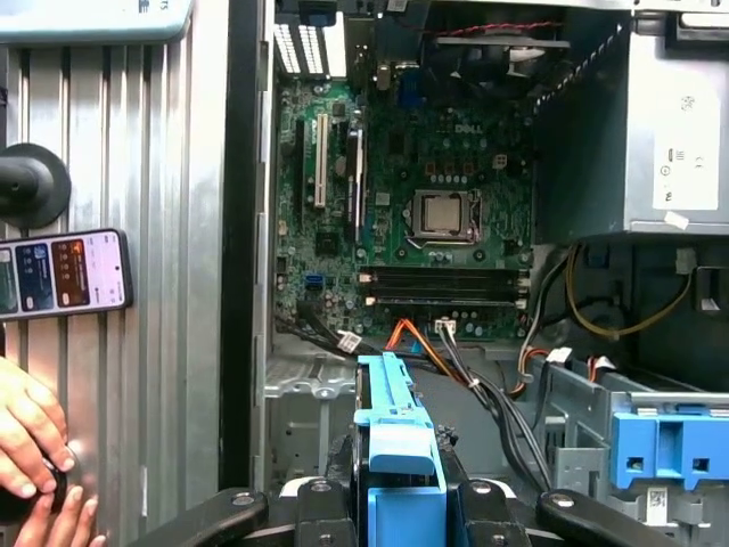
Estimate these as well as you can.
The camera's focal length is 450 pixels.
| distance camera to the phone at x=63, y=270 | 0.43 m |
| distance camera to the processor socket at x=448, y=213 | 0.43 m |
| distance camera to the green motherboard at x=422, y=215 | 0.43 m |
